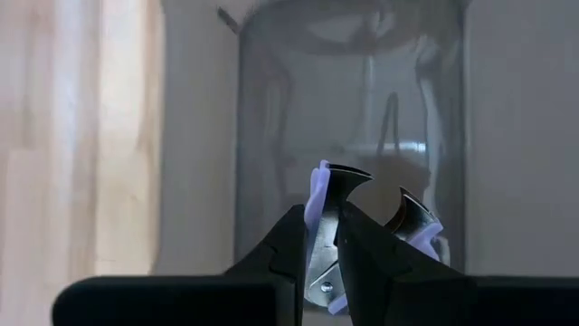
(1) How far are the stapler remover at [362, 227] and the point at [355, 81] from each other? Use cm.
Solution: 10.2 centimetres
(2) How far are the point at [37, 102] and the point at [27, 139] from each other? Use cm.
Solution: 3.0 centimetres
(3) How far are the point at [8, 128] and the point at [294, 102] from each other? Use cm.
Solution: 23.7 centimetres
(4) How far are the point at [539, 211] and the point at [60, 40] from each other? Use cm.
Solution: 32.8 centimetres
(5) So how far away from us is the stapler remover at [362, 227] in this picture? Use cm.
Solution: 8.2 centimetres
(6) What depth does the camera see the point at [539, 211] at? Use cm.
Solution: 13.5 centimetres
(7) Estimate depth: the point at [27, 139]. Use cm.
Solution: 22.7 centimetres
